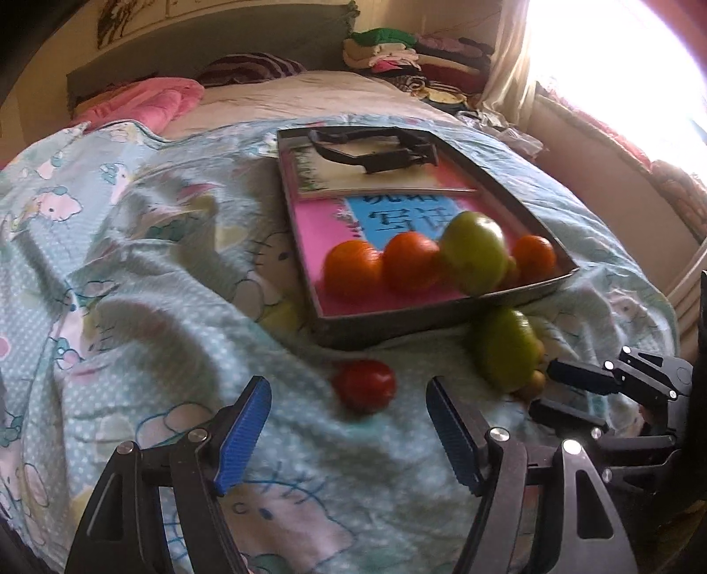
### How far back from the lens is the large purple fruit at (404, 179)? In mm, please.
I'd need a view that shows the large purple fruit, and this one doesn't.

### Can you see whether the grey tray at (398, 324) or the spot at (381, 82) is farther from the camera?
The spot at (381, 82).

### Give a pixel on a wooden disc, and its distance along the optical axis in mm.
No wooden disc in view, so I can't say.

